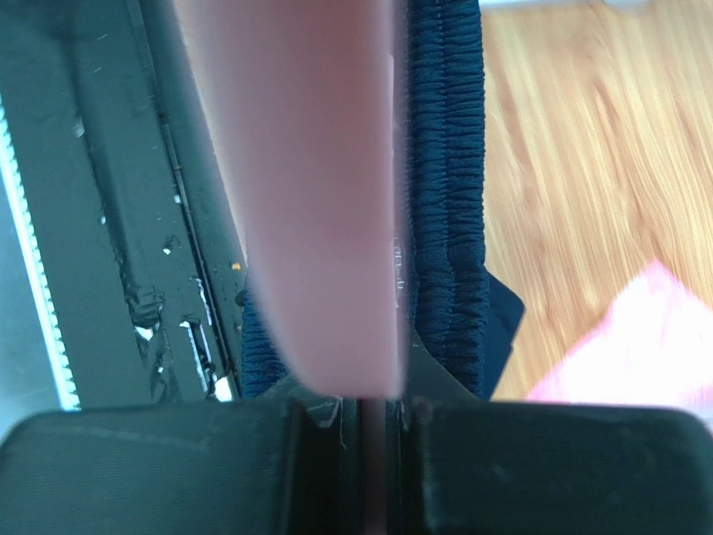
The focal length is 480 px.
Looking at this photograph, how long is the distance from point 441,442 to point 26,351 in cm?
45.0

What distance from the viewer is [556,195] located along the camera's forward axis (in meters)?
0.44

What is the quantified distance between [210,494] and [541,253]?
17.32 inches

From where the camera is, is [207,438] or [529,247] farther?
[529,247]

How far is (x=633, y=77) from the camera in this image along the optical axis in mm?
449

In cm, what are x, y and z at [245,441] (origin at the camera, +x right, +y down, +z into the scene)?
(-0.8, 1.2, 3.3)

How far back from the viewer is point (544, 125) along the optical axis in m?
0.44

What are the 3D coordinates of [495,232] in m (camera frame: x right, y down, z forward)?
(0.127, -0.032, 0.430)

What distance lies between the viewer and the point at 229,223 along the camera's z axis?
1.378ft

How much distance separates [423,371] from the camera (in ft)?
0.31

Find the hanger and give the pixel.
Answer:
(297, 190)

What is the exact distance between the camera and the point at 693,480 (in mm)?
30

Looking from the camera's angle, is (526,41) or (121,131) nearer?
(121,131)

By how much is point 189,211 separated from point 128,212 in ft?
0.16

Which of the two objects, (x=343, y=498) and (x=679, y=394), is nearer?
(x=343, y=498)

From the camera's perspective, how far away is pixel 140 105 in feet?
1.36

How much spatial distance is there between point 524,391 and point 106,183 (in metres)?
0.40

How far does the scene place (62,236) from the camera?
1.307 ft
